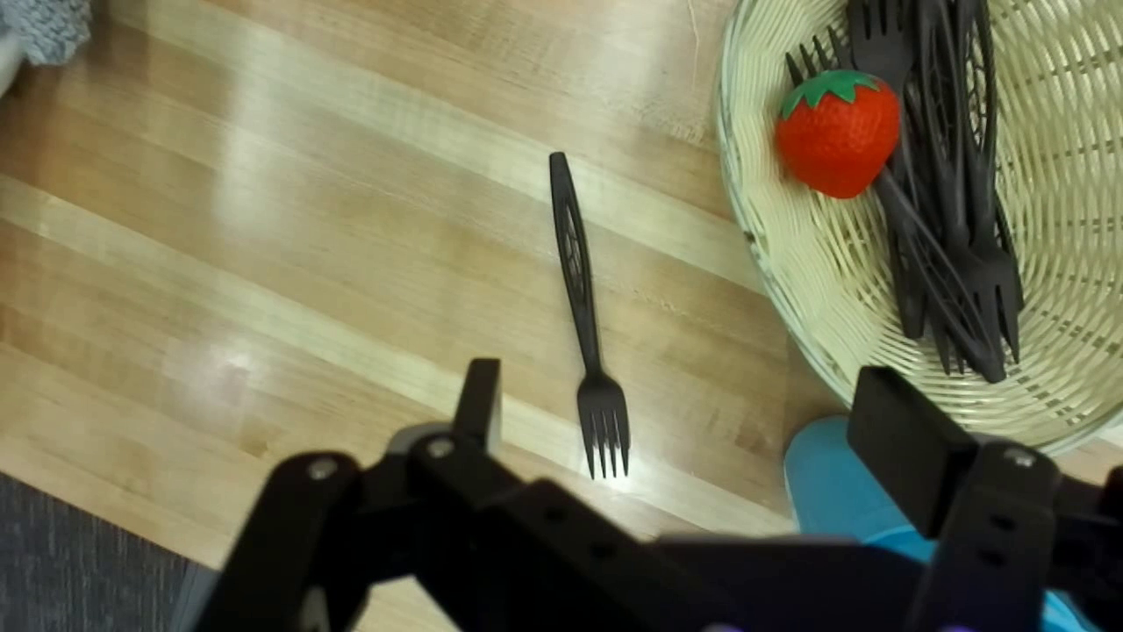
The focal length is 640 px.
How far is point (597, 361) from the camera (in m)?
0.333
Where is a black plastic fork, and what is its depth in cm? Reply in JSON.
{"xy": [602, 406], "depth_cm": 34.1}
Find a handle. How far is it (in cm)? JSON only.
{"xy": [567, 213], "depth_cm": 31.9}
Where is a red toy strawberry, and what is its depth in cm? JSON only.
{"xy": [840, 117], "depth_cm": 24.3}
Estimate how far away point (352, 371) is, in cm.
36.6
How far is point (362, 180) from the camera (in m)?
0.336
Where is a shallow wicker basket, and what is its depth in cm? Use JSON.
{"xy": [817, 235], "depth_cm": 30.4}
